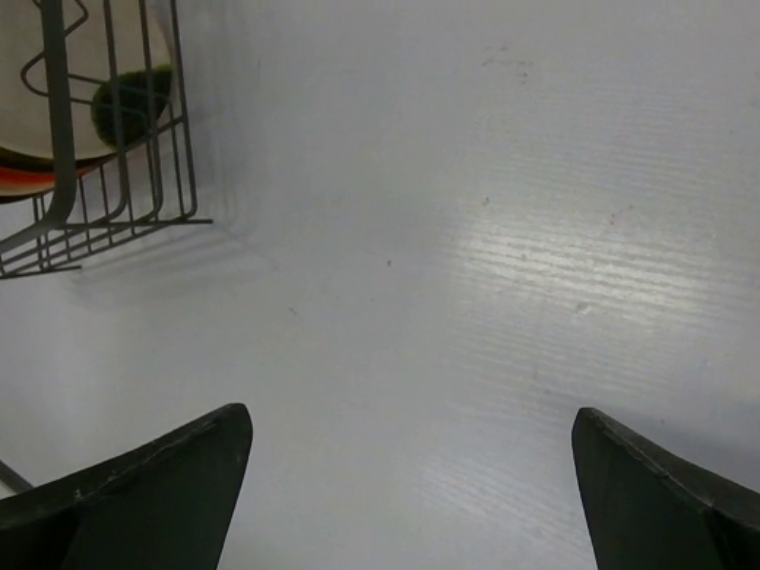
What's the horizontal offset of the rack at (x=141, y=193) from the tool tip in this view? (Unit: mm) Close to 217 mm left.
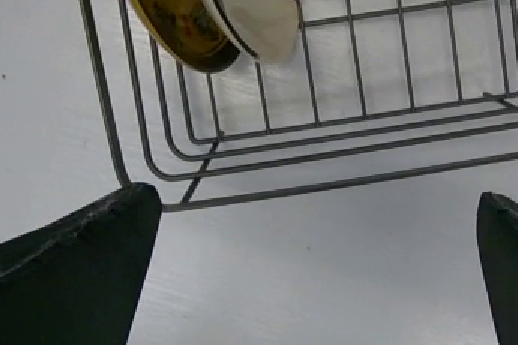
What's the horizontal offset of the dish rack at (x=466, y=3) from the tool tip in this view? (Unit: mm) Close to 87 mm right.
